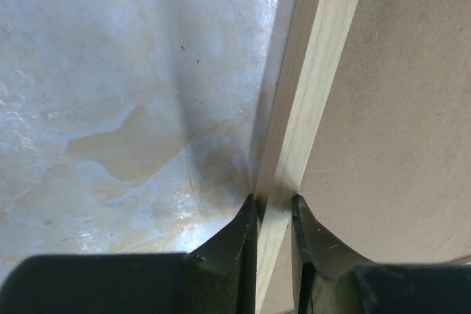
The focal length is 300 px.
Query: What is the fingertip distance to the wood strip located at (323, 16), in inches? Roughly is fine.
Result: 3 in.
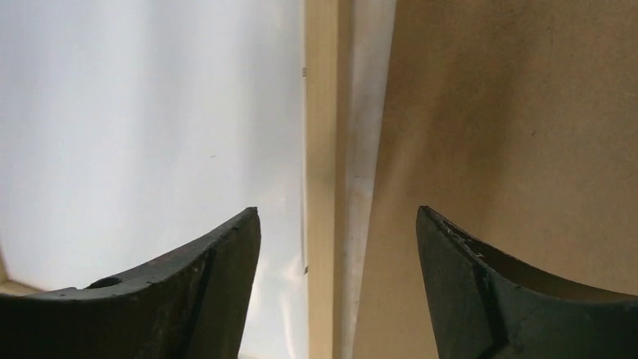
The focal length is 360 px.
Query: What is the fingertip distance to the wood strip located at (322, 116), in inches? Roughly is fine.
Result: 2 in.
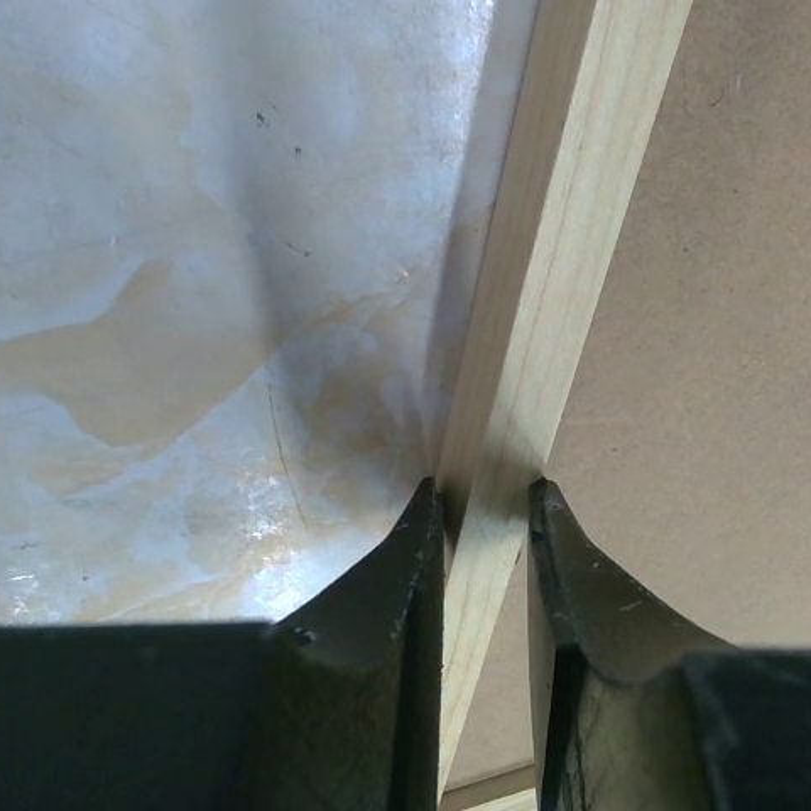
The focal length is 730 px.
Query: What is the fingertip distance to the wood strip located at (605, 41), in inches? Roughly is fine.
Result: 3 in.
